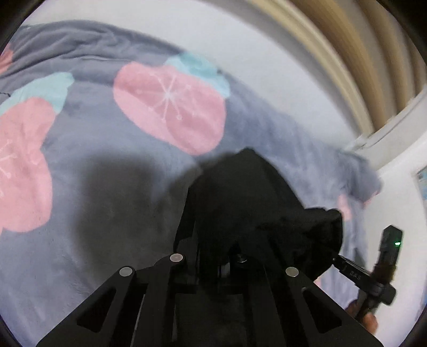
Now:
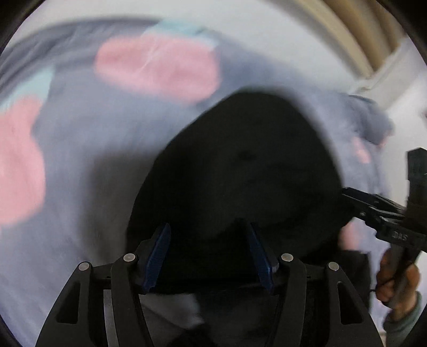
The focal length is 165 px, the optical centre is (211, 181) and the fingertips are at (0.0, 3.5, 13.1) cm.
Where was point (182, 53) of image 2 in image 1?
[197, 97]
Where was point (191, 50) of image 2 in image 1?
[206, 94]
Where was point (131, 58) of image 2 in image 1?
[146, 93]
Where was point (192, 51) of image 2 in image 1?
[207, 96]
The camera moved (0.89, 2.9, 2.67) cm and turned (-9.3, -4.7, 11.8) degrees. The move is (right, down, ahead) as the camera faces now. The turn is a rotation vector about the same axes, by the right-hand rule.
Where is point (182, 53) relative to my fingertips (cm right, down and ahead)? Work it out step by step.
In image 1: (197, 97)
Lens distortion: too large to triangulate
Depth ≈ 20.1 cm
Right of the camera ≈ -4.5 cm
Down from the camera ≈ -20.3 cm
From the fingertips = (right, down, depth) − fingertips = (-4.5, -20.3, 20.1) − (0.0, 3.5, 13.1) = (-4.5, -23.8, 7.0) cm
Between the fingers? no
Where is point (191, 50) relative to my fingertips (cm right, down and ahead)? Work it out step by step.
In image 1: (206, 94)
Lens distortion: too large to triangulate
Depth ≈ 20.9 cm
Right of the camera ≈ -3.3 cm
Down from the camera ≈ -21.9 cm
From the fingertips = (right, down, depth) − fingertips = (-3.3, -21.9, 20.9) − (0.0, 3.5, 13.1) = (-3.3, -25.4, 7.8) cm
Between the fingers? no
